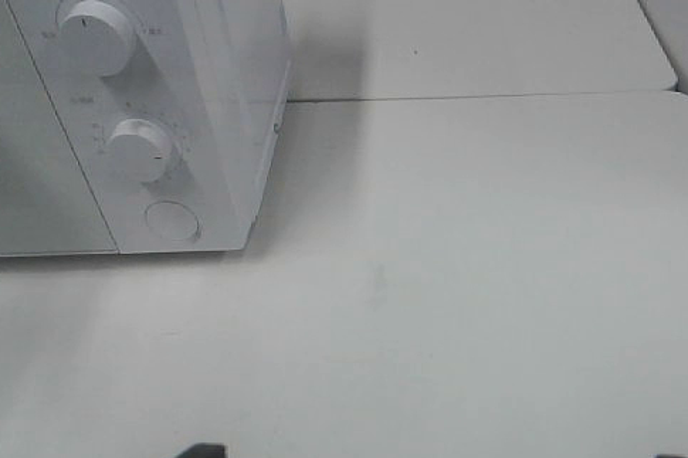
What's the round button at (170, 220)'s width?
3.5 centimeters
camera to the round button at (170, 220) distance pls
50.0 centimeters
